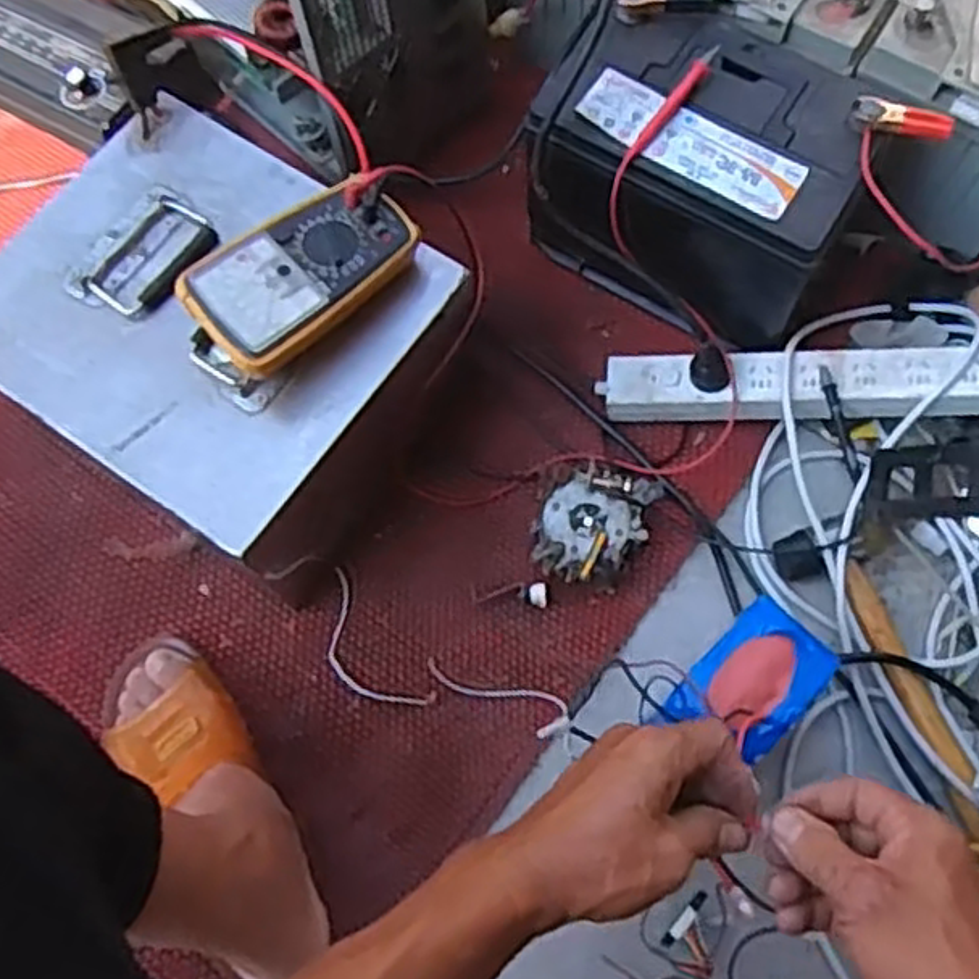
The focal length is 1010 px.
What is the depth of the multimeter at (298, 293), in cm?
73.0
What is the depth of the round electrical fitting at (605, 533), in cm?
83.2
